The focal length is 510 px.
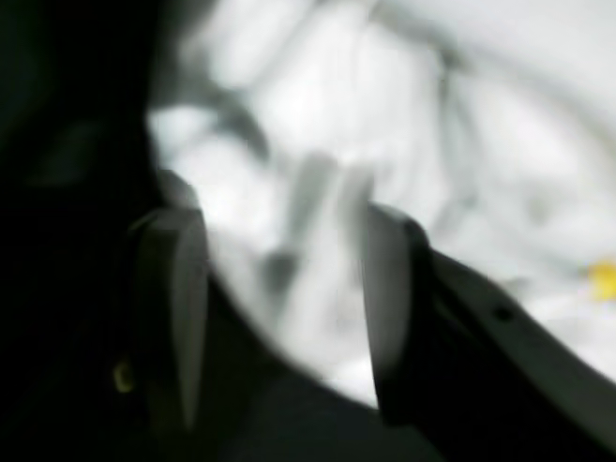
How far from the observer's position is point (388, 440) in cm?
17.7

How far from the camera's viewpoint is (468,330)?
2.90 inches

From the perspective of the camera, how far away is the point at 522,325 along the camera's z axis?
72 mm

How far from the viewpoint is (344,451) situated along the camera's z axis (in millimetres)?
169

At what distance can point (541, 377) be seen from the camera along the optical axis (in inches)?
2.48

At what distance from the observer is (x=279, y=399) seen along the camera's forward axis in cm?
15.0

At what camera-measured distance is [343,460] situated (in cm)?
17.0

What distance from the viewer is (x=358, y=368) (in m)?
0.156
